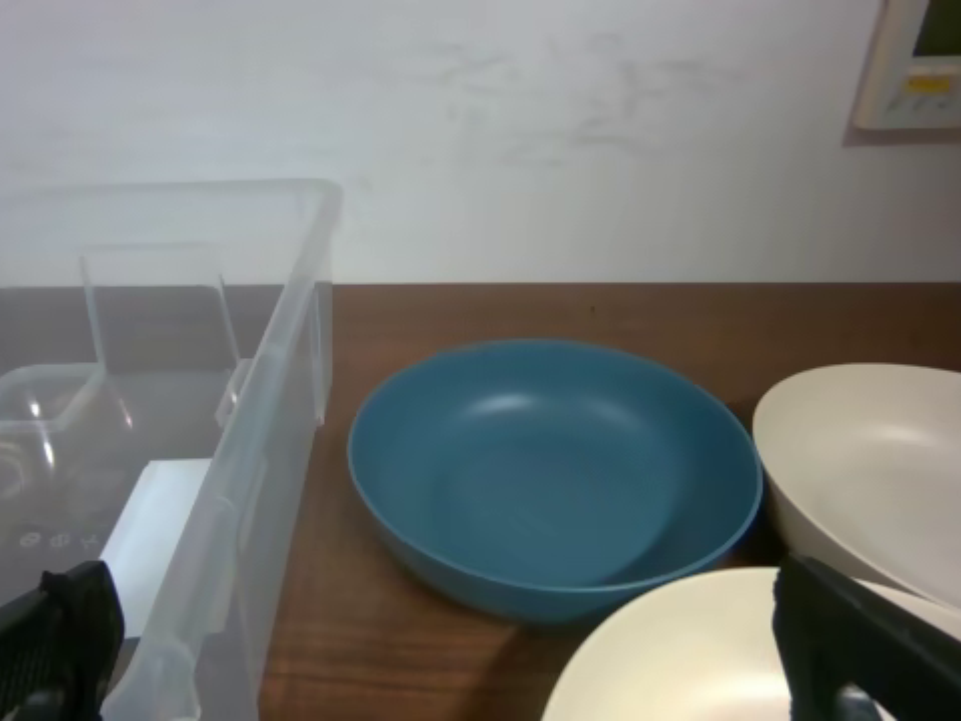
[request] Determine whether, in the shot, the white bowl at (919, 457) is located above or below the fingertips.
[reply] above
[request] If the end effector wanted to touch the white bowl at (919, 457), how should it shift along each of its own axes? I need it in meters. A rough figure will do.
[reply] right 0.28 m; down 0.14 m; forward 0.25 m
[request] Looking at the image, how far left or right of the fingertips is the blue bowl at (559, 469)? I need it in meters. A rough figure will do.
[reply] right 0.07 m
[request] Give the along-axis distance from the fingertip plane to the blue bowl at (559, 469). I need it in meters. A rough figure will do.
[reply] 0.24 m
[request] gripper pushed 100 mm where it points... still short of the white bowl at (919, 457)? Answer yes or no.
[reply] yes
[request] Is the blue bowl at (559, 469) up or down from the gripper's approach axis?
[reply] down
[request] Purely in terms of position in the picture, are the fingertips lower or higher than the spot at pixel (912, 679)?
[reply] higher
